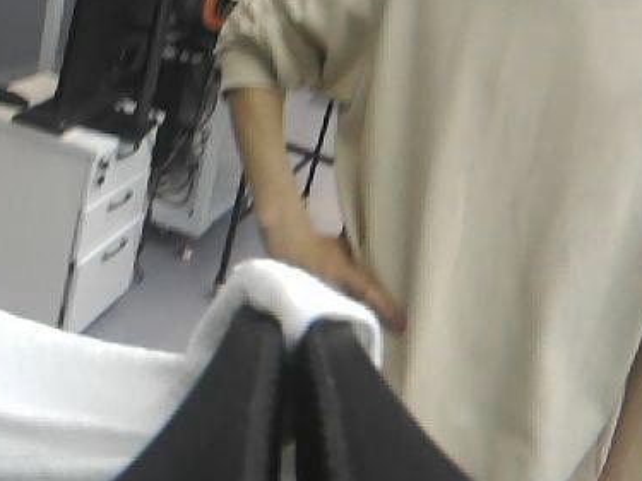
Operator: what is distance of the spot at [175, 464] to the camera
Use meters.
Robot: ~0.081 meters
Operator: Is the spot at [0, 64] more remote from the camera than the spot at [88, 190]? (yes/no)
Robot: yes
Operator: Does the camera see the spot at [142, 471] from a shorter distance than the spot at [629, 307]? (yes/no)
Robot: yes
